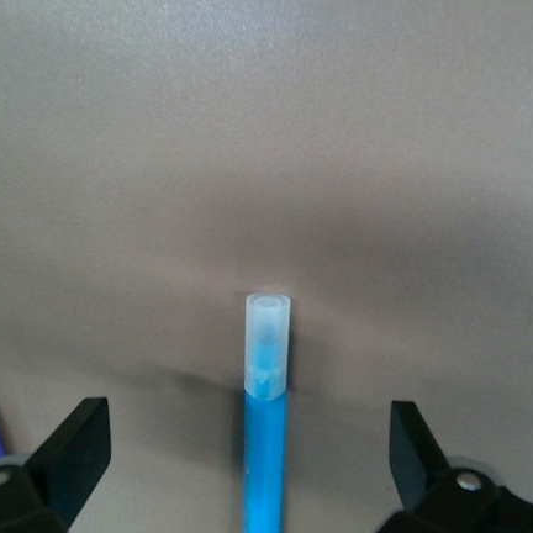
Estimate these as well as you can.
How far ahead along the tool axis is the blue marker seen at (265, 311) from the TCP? 0.3 inches
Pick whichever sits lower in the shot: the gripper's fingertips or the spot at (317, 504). the spot at (317, 504)
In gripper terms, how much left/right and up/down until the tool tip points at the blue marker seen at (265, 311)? right by 0.1 inches and up by 1.3 inches
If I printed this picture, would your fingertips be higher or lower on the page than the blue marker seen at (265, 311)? lower
